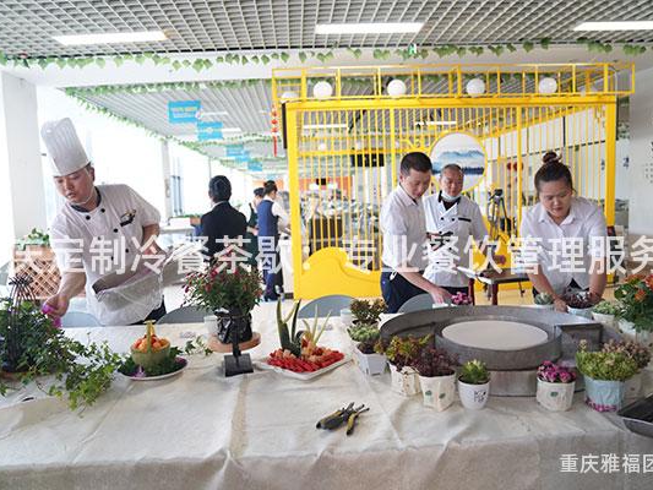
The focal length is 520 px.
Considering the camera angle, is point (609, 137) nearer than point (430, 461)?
No

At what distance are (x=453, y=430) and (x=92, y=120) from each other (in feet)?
32.9

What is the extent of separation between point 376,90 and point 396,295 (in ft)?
14.4

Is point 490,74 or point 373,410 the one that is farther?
point 490,74

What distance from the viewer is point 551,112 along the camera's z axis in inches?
350

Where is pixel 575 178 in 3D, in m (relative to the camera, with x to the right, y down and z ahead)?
(3.92, -1.05, 8.33)

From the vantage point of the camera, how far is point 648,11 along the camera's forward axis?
5.13m

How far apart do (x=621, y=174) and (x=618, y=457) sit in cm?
883

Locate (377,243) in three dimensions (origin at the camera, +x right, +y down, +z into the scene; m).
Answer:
(0.70, -0.03, 7.15)

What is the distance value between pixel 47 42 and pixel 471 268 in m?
4.74

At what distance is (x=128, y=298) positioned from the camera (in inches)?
107

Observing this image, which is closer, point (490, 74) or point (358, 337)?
point (358, 337)

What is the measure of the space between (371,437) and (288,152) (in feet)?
17.2

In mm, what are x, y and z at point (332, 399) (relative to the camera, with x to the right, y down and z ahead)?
(19, 482, 1628)

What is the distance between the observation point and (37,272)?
19.4 ft

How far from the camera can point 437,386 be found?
59.3 inches

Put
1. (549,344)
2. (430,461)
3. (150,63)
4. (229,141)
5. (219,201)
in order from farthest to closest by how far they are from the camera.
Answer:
(229,141) → (150,63) → (219,201) → (549,344) → (430,461)

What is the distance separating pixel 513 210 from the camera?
7.61 metres

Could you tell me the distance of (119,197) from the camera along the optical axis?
285 cm

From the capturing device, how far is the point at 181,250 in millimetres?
6524

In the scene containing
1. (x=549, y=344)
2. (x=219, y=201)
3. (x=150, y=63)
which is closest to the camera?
(x=549, y=344)

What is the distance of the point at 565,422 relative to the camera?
143 centimetres

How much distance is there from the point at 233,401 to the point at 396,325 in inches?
28.0
